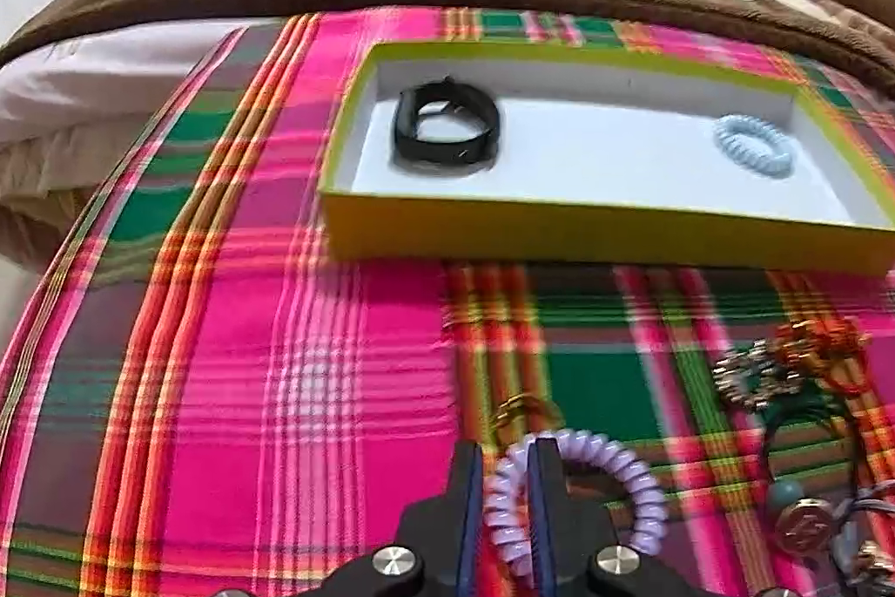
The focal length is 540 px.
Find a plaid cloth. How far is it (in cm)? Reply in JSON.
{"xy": [212, 408], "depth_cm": 16.2}
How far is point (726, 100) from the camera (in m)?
0.307
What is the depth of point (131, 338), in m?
0.174
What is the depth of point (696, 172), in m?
0.267
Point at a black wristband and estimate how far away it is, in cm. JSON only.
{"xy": [464, 152], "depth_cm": 24.5}
